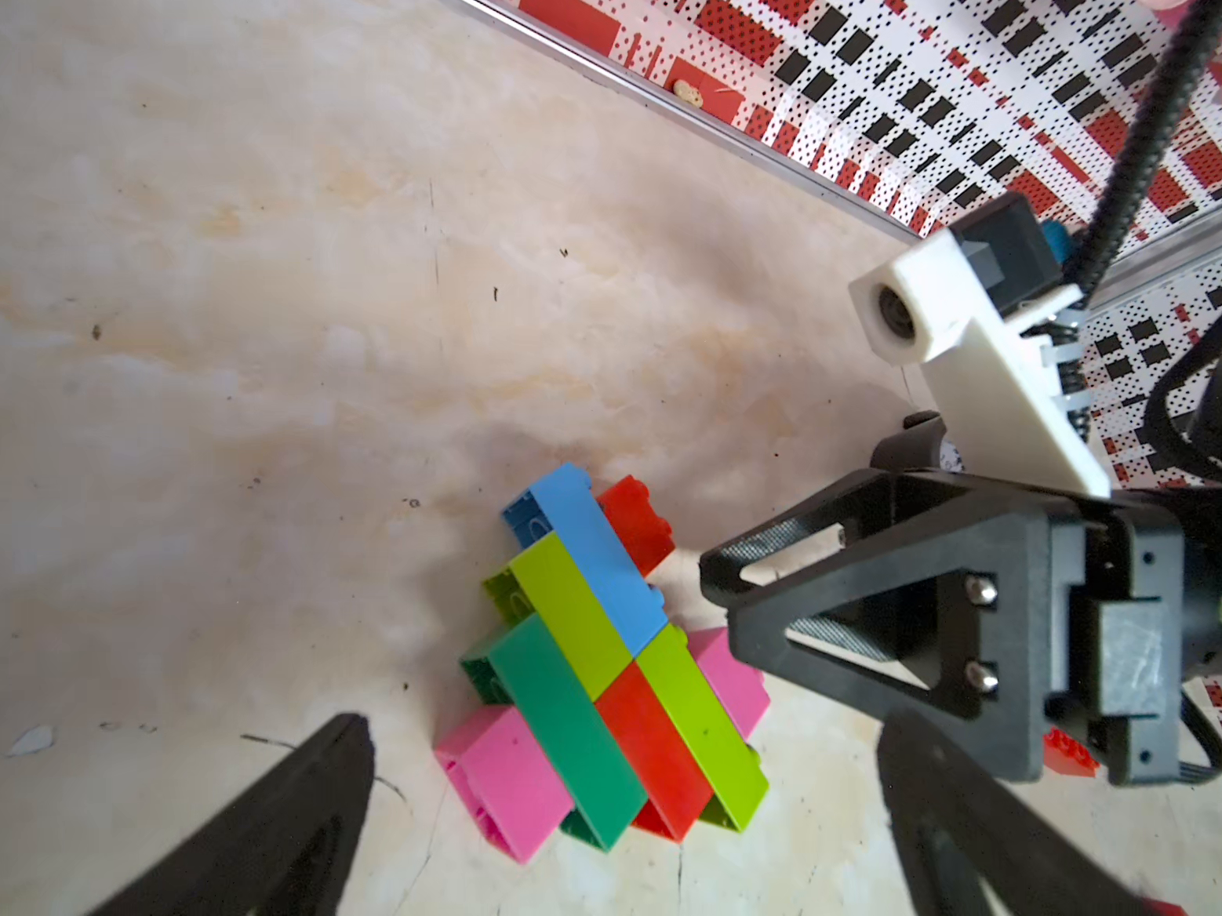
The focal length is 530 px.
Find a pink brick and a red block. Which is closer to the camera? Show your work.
Pink brick: at (491, 757), depth ≈ 14.4 cm
Red block: at (632, 711), depth ≈ 16.9 cm
Comparison: 14.4 < 16.9
Closer: pink brick
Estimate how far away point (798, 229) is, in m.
0.395
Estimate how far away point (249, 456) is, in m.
0.166
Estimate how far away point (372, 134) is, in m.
0.231
